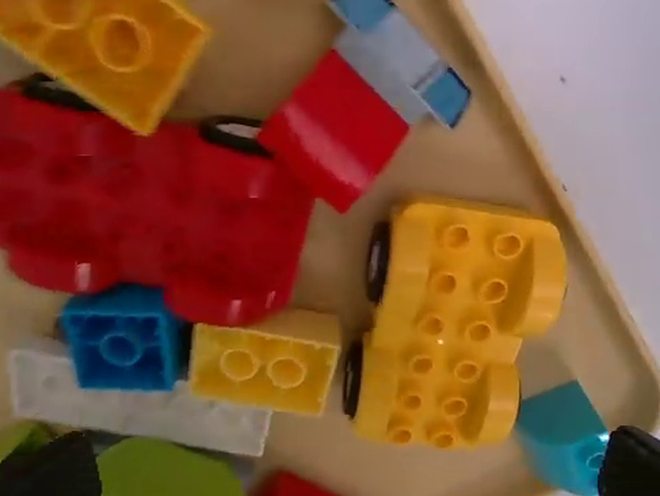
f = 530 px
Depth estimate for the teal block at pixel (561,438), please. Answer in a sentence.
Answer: Along the camera's viewing axis, the teal block at pixel (561,438) is 19.9 centimeters out.
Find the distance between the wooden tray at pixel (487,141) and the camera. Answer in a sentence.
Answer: Along the camera's viewing axis, the wooden tray at pixel (487,141) is 17.6 centimeters out.
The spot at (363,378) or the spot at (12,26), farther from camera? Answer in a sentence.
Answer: Given the spot at (363,378) and the spot at (12,26), the farther one from the lens is the spot at (363,378).
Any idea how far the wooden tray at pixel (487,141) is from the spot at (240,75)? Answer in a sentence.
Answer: The direct distance between the wooden tray at pixel (487,141) and the spot at (240,75) works out to 8.3 centimeters.
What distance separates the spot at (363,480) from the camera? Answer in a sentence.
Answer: The z-distance from the camera to the spot at (363,480) is 24.7 centimeters.
